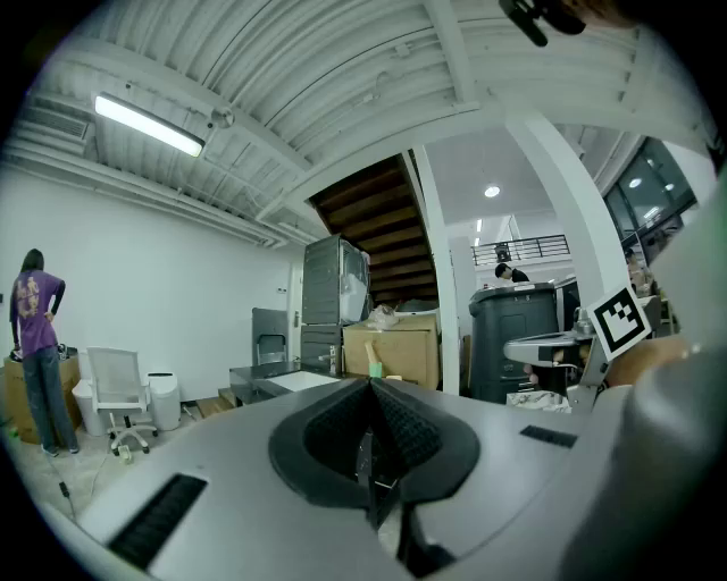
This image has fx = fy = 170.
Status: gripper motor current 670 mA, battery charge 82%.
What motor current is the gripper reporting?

The gripper motor current is 670 mA.

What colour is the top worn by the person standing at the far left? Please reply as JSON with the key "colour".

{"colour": "purple"}

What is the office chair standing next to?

The office chair is next to white bins by the wall.

How far off is the brown stair underside near (365, 217) from the surface at (286, 158)?

1.15 metres

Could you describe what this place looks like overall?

It is a white-walled indoor workspace with a corrugated ceiling, exposed pipes and a staircase seen from below. Boxes, bins, an office chair and large dark containers stand around the room, and a few people are in view. A gripper with dark jaws fills the foreground.

